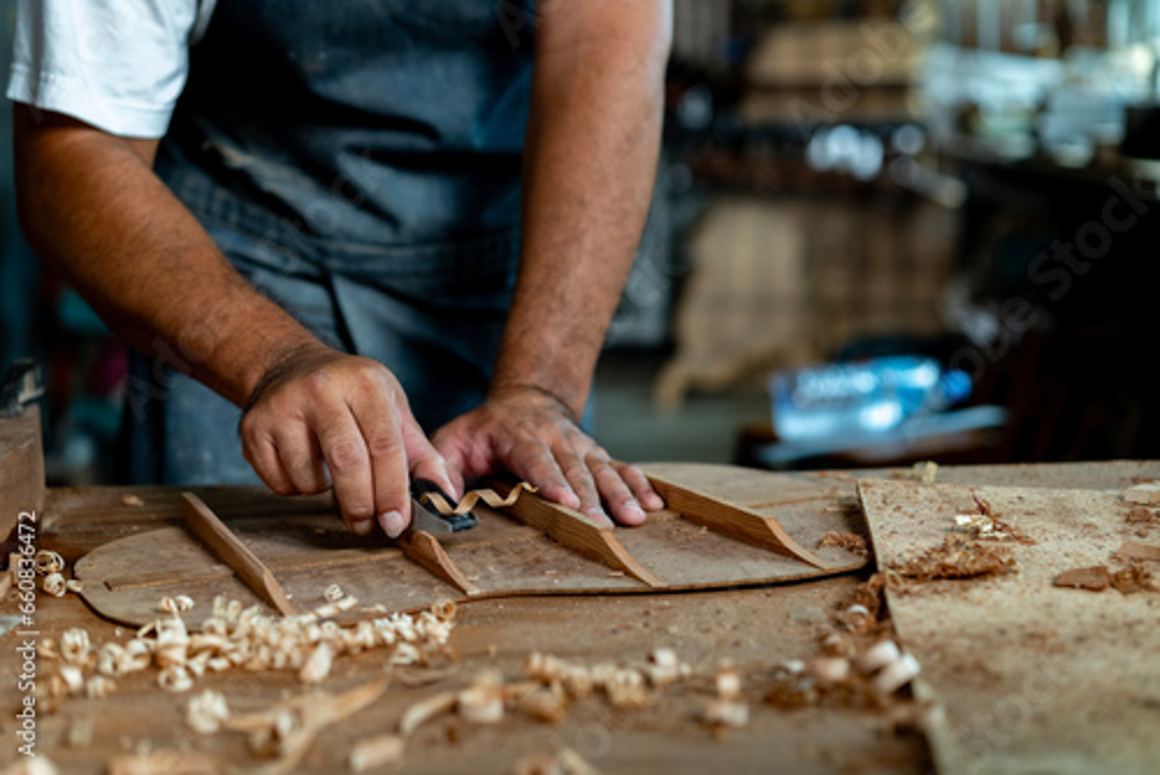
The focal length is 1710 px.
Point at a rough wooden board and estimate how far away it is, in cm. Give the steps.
Location: (474, 555)
Opposite edges: (77, 569), (857, 527)
Size in pixels = √((857 - 77)² + (569 - 527)²) = 781 px
True size ≈ 48.0 cm
Depth = focal length · true size / size in pixels = 1710 · 48.0 / 781 = 105.1 cm
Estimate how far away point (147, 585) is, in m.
1.020
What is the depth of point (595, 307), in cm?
134.2
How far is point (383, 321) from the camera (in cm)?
144.1
